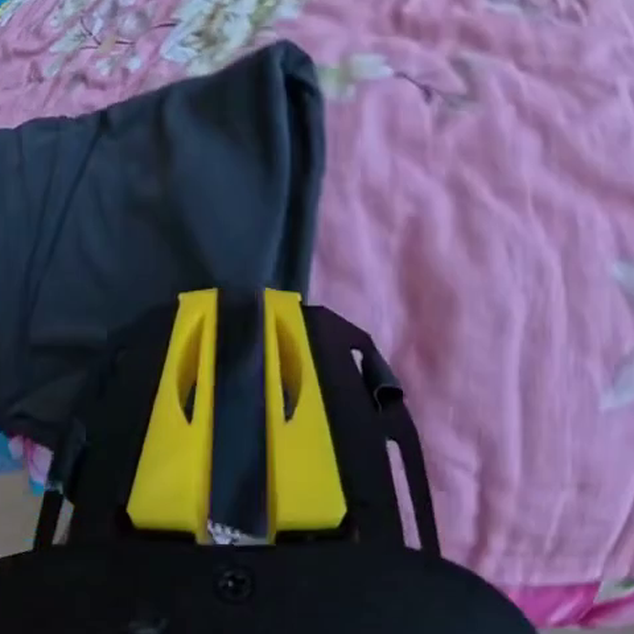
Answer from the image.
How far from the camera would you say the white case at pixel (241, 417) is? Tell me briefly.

I can't answer that: there isn't a white case in the photo.

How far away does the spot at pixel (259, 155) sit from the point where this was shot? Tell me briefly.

The spot at pixel (259, 155) lies at roughly 223 mm from the camera.

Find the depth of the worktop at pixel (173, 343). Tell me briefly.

The camera can't see the worktop from here.

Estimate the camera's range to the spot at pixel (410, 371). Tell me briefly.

Relative to the camera, the spot at pixel (410, 371) sits at a depth of 208 mm.

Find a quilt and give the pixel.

(551, 173)

